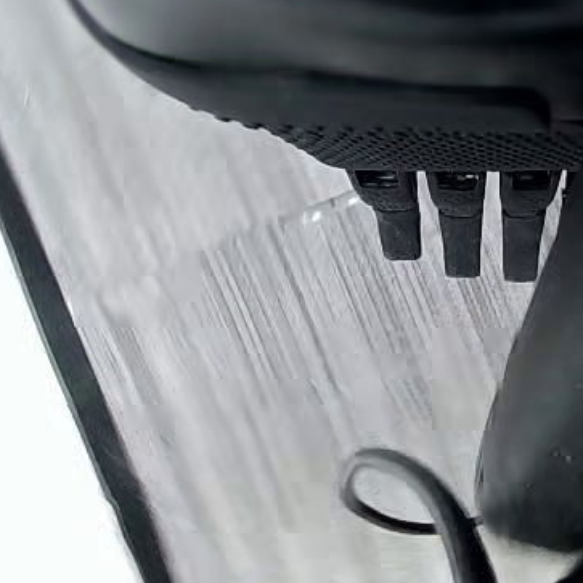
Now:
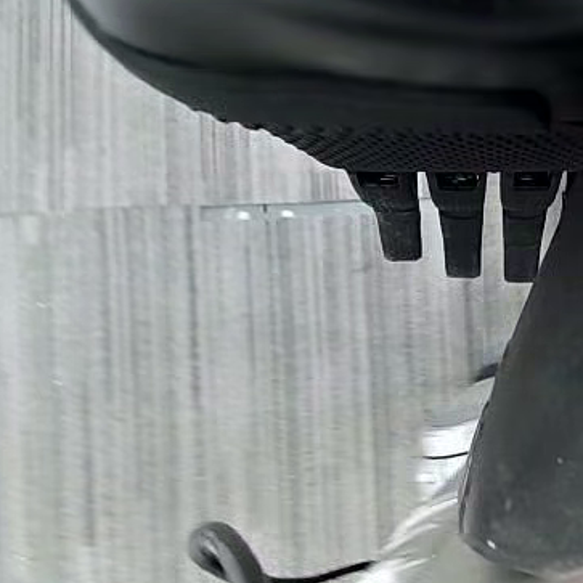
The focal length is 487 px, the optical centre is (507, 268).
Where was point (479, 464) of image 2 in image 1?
on the gripper
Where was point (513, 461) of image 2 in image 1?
on the gripper
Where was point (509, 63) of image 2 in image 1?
on the gripper
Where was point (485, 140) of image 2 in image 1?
on the gripper
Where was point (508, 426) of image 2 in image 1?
on the gripper
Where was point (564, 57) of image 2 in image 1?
on the gripper
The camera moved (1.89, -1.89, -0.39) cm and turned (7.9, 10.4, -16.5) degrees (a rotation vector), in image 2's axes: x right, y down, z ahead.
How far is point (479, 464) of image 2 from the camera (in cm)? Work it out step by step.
In image 1: it moves with the camera, so can't triangulate
Estimated depth ~ 10.4 cm
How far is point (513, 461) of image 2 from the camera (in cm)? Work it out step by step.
In image 1: it moves with the camera, so can't triangulate
Estimated depth ~ 8.8 cm
